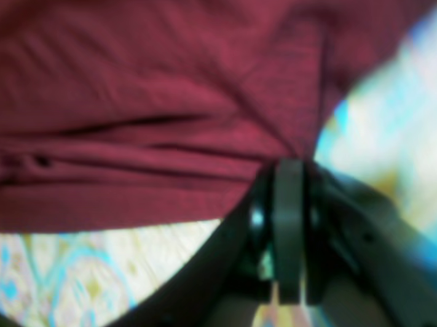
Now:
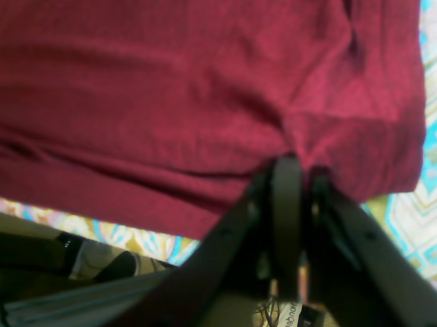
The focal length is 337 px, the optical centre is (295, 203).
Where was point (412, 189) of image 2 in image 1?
out of view
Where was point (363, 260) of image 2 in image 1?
on the gripper
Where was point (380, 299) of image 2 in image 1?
on the gripper
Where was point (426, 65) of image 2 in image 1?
[426, 131]
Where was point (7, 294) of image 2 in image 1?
out of view
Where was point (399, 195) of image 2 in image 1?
out of view
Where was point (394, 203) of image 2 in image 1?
out of view
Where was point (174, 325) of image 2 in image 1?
on the gripper
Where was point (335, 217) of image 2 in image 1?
on the gripper
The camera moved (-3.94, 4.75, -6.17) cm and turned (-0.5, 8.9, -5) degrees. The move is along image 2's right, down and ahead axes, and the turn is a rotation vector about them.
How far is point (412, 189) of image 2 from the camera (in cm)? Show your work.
In image 1: out of view, so can't triangulate
Depth by eye ≈ 16.7 cm
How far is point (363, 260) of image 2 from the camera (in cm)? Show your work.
In image 1: it moves with the camera, so can't triangulate
Depth by eye ≈ 7.4 cm
